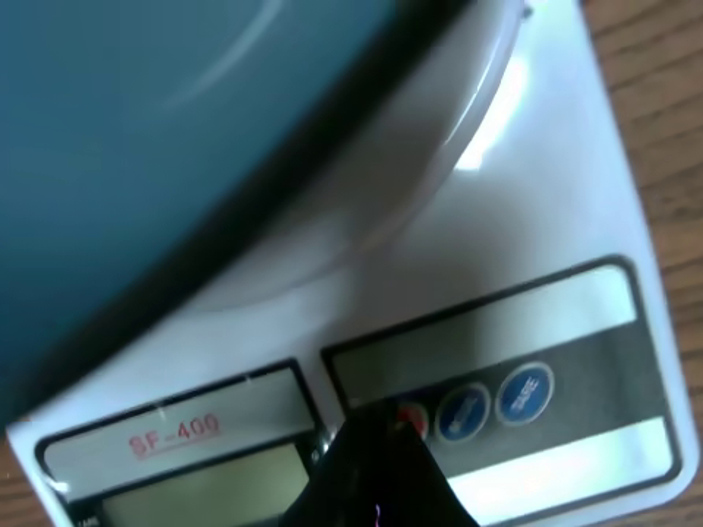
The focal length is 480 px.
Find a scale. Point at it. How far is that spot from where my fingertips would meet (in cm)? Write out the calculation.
Where the fingertips would meet: at (380, 433), depth ≈ 9.5 cm
Scale: at (444, 292), depth ≈ 10.0 cm
Forward = object depth − fingertip depth = 10.0 − 9.5 = 0.5 cm
Right of the fingertips ≈ 1.3 cm
Down from the fingertips ≈ -2.8 cm
Straight-line distance = √(forward² + right² + down²) = √(0.5² + 1.3² + (-2.8)²) = 3.1 cm
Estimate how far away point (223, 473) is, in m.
0.110
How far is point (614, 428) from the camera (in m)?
0.104
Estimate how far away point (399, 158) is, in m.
0.092
